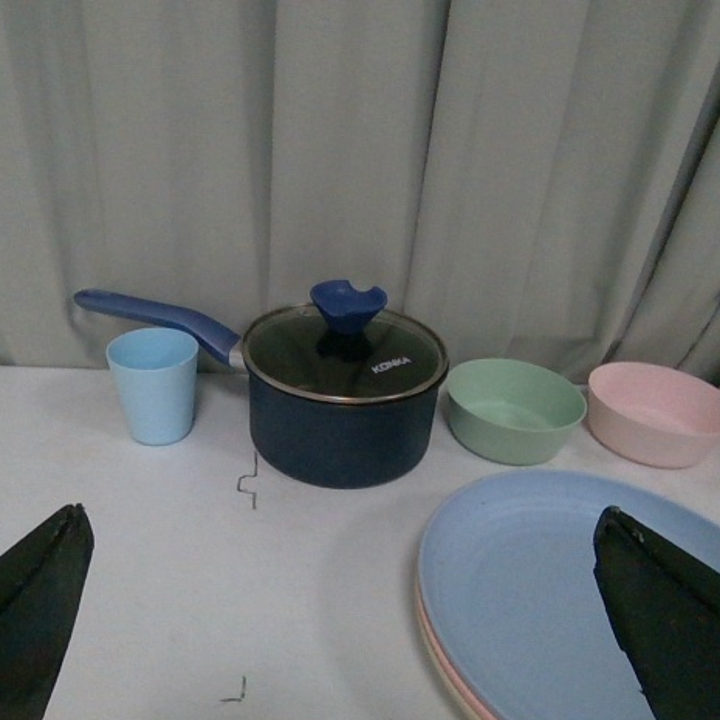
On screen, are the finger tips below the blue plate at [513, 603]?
No.

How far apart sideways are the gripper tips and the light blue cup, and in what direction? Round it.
Left by 10 cm.

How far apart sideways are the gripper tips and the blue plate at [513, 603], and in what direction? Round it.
Right by 14 cm.

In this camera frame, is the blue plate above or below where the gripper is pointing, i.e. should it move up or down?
Down.

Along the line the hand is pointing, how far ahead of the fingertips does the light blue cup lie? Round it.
~36 cm.

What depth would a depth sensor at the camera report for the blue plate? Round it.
~39 cm.

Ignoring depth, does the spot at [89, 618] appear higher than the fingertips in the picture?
No.

